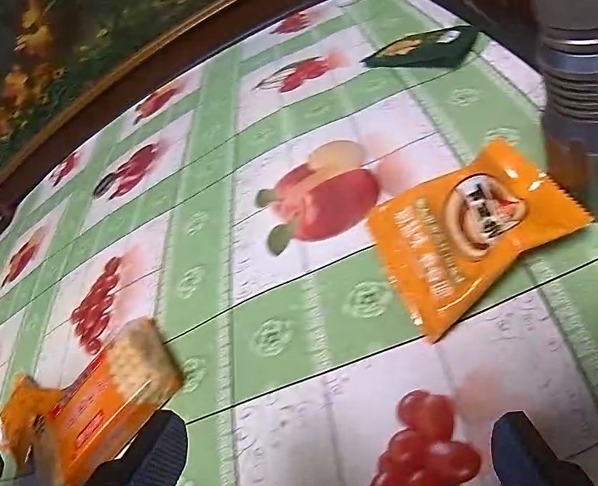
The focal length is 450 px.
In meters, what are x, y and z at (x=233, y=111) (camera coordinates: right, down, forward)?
(-0.066, -0.131, 0.429)

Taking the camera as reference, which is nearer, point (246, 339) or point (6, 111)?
point (246, 339)

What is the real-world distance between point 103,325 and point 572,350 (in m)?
0.287

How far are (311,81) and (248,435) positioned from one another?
315mm

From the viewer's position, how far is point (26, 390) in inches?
10.70

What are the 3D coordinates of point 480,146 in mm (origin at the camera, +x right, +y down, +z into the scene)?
(99, -56, 232)

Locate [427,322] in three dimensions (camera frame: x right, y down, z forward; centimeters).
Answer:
(5.0, 3.1, 16.8)

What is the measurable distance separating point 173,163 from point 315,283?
0.257 m

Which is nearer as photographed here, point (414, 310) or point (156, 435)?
point (156, 435)

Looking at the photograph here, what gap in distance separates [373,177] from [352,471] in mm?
164

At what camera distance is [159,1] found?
1.167 meters

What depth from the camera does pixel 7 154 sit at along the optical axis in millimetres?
1328

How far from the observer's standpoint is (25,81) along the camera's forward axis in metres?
1.191

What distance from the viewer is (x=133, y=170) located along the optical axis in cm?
46.7

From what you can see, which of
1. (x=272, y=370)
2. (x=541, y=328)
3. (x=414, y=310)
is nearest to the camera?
(x=541, y=328)

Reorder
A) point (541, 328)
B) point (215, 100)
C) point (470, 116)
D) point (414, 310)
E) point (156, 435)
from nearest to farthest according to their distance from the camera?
point (156, 435) < point (541, 328) < point (414, 310) < point (470, 116) < point (215, 100)

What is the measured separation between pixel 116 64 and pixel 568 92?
1.378 metres

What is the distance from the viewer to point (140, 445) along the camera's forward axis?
3.63 inches

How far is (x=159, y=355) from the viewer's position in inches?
8.83

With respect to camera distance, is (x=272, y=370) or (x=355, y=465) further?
(x=272, y=370)

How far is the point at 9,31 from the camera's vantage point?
3.560ft

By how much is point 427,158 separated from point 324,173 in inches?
2.64

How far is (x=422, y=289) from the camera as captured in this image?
0.170 m
